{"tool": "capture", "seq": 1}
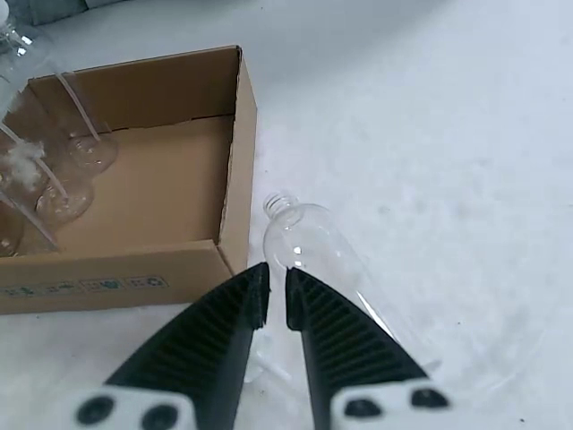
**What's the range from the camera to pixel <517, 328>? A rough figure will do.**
It's roughly 8 inches from the lens.

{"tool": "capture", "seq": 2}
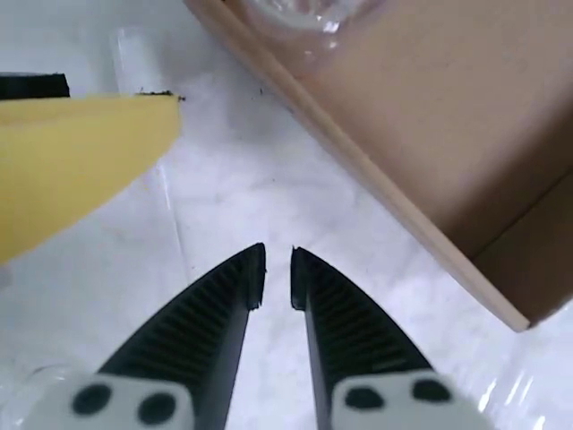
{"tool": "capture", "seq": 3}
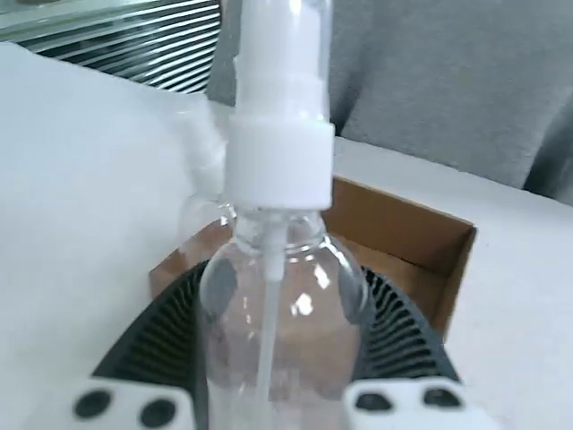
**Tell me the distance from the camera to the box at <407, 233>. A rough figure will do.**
Around 13 inches.

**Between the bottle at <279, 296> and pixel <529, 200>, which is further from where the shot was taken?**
Pixel <529, 200> is the farther one.

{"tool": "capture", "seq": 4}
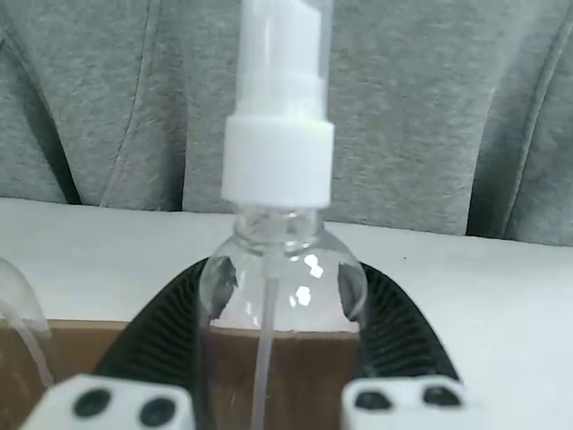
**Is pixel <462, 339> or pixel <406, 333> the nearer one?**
Pixel <406, 333>.

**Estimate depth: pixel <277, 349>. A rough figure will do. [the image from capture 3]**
Maybe 4 inches.

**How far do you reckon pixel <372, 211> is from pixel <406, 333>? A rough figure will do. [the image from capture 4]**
roughly 9 inches

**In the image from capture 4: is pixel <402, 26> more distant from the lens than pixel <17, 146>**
nope

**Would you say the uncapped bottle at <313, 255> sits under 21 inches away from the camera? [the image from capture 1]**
yep

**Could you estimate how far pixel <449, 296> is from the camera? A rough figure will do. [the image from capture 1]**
Around 8 inches.

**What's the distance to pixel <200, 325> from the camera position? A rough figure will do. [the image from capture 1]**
Roughly 4 inches.

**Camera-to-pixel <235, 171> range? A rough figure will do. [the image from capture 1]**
It's about 9 inches away.

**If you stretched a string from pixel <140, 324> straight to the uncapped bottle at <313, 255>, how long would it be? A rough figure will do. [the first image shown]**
~4 inches

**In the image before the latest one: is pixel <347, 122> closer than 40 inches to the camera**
yep

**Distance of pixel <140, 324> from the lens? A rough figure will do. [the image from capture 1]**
Estimated at 9 inches.

